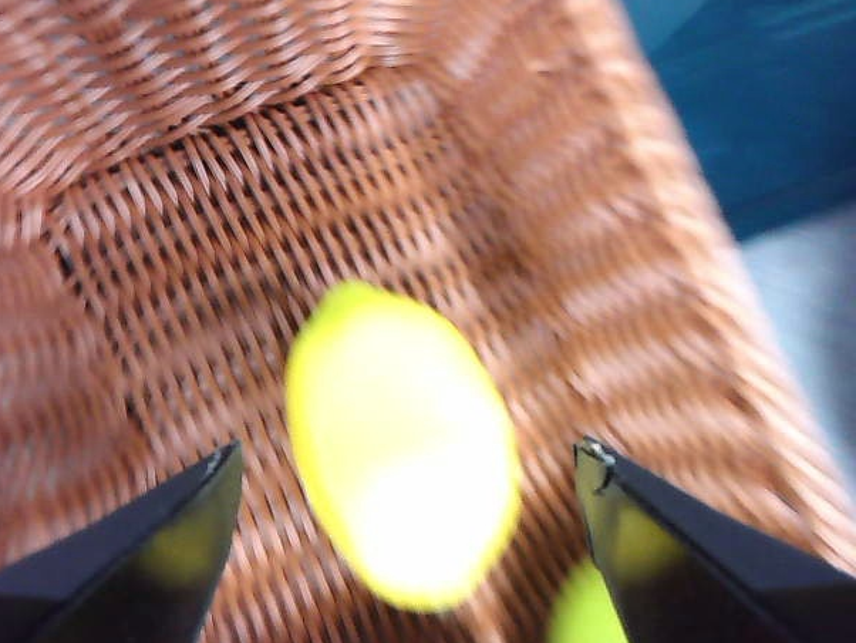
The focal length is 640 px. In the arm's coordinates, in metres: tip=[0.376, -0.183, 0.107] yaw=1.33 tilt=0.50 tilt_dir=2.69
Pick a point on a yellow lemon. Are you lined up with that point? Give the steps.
Yellow lemon: pixel (405, 445)
Going straight down, the gripper lands at: (401, 471)
Offset right in the picture ~ 0.002 m
Offset up in the picture ~ 0.006 m
Picture right, in the arm's axes = (cos(yaw), sin(yaw)) = (cos(1.33), sin(1.33)) = (0.238, 0.971)
Picture up, in the arm's axes = (-sin(yaw), cos(yaw)) = (-0.971, 0.238)
Move = offset right * picture right + offset up * picture up = 0.002 * (0.238, 0.971) + 0.006 * (-0.971, 0.238) = (-0.005, 0.003) m
Target = tip + move = (0.376, -0.183) + (-0.005, 0.003) = (0.371, -0.180) m
Distance to move = sqrt((-0.005)**2 + 0.003**2) = 0.006 m
Lined up (within 0.02 m)? 0.006 < 0.02, so yes
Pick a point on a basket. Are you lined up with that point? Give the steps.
Basket: pixel (229, 202)
Going straight down, the gripper lands at: (401, 471)
Offset right in the picture ~ -0.051 m
Offset up in the picture ~ 0.082 m
Picture right, in the arm's axes = (cos(yaw), sin(yaw)) = (cos(1.33), sin(1.33)) = (0.238, 0.971)
Picture up, in the arm's axes = (-sin(yaw), cos(yaw)) = (-0.971, 0.238)
Move = offset right * picture right + offset up * picture up = -0.051 * (0.238, 0.971) + 0.082 * (-0.971, 0.238) = (-0.092, -0.030) m
Target = tip + move = (0.376, -0.183) + (-0.092, -0.030) = (0.284, -0.213) m
Distance to move = sqrt((-0.092)**2 + (-0.030)**2) = 0.097 m
Lined up (within 0.02 m)? 0.097 >= 0.02, so no
